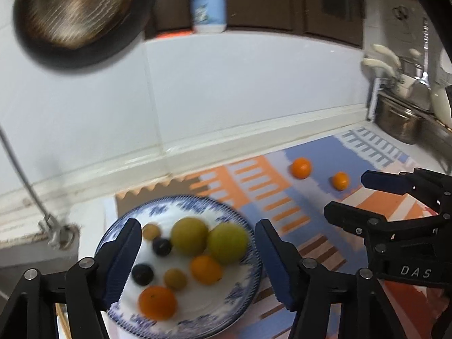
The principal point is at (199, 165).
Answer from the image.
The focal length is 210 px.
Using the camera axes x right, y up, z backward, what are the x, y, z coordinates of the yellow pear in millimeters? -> (-10, -77, -229)
